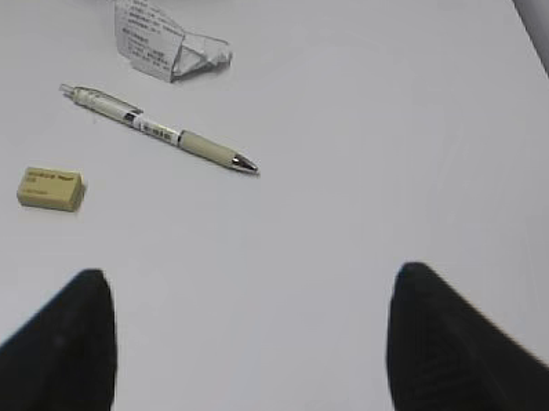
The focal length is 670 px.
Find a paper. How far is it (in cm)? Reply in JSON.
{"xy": [157, 46], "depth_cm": 46.0}
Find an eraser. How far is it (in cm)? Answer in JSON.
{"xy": [47, 188], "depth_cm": 39.6}
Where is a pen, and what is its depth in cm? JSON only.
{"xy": [90, 98], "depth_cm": 44.6}
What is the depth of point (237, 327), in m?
0.36
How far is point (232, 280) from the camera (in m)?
0.38
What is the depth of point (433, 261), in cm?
39.3
